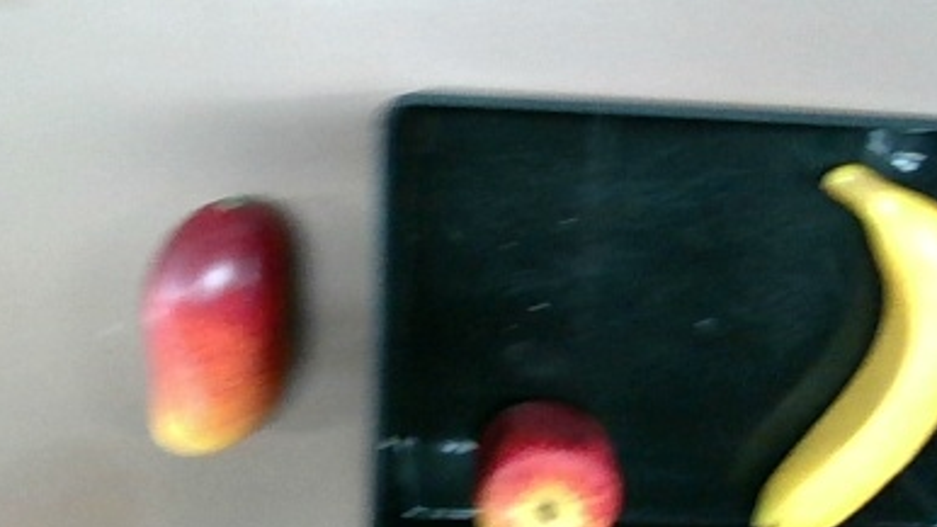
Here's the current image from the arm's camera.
Input: how far is the mango from the camera along each axis (x right, y up, z forward)? give three numbers in centimetres.
Output: -10.5, -3.5, 39.9
Input: With axes x right, y up, z forward, give the vector in centimetres that goes from the camera to the apple.
Output: 3.8, -11.1, 42.4
Input: Locate the banana in 3D relative to the camera. Output x, y, z in centimetres, where the axes are x right, y up, z forward.
Output: 20.8, -5.6, 46.8
